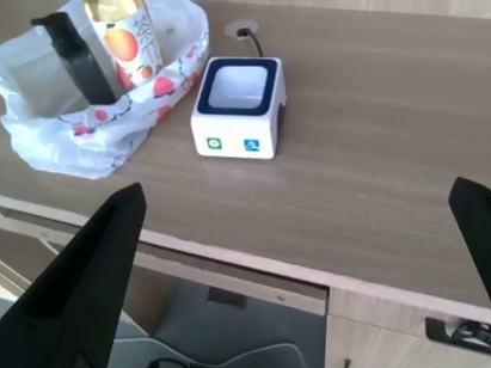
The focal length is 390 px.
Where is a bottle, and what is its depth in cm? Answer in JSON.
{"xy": [79, 61], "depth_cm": 47.1}
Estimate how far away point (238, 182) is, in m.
0.465
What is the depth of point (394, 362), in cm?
62.5
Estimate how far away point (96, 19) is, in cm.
45.8
